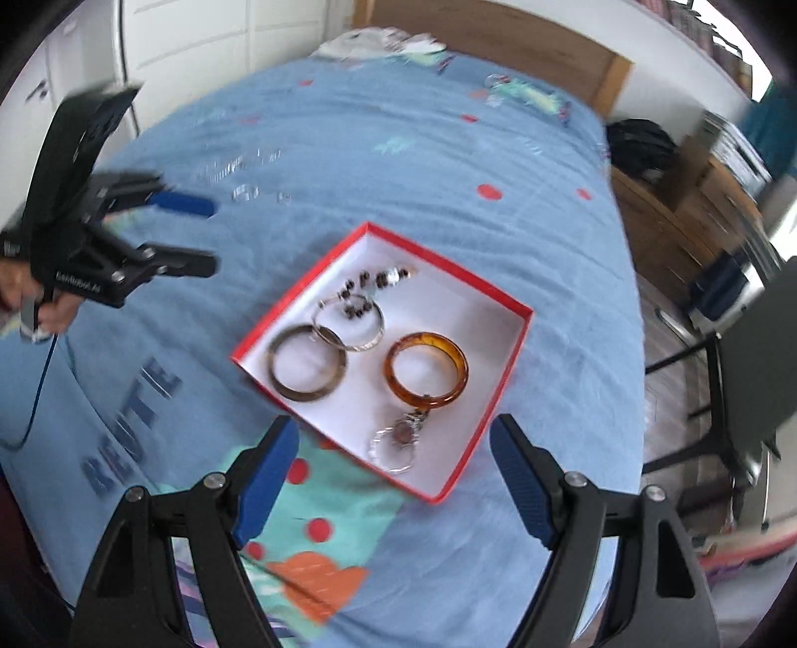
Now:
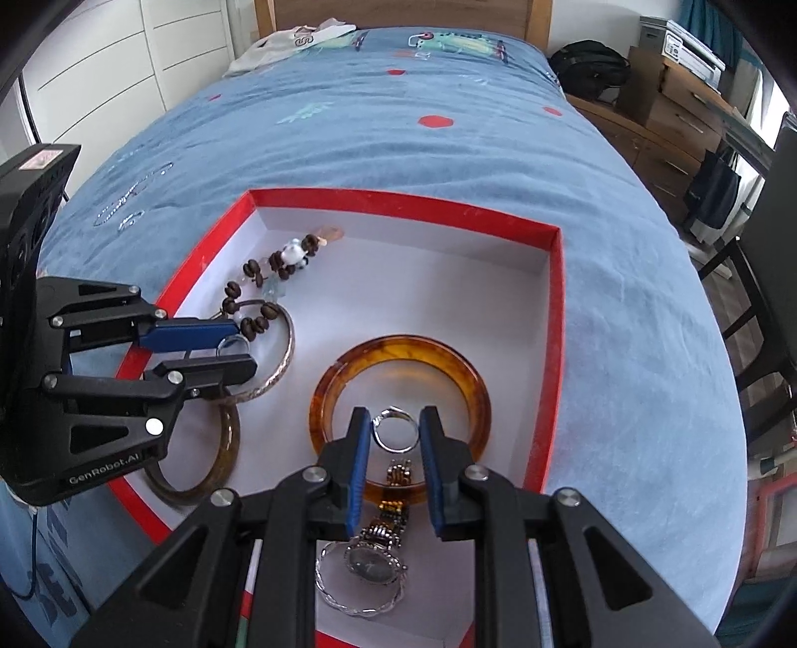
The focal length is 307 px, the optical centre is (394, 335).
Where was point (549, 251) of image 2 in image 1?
[524, 319]
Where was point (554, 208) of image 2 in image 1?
[543, 288]
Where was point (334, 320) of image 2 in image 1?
[405, 322]
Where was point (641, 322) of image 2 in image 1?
[569, 370]
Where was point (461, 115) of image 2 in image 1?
[509, 189]
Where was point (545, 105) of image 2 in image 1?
[580, 187]
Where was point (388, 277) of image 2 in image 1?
[437, 306]
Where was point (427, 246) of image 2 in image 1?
[461, 295]
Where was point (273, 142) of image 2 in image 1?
[370, 171]
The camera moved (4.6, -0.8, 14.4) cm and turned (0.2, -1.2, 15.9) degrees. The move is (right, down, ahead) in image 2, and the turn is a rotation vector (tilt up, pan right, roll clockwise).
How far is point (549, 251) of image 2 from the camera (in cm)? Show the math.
Match in image 1: (524, 319)
Lens distortion: too large to triangulate
Estimated depth ≈ 14.3 cm
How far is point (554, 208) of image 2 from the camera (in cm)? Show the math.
Match in image 1: (543, 288)
Lens distortion: too large to triangulate
Estimated depth ≈ 20.2 cm
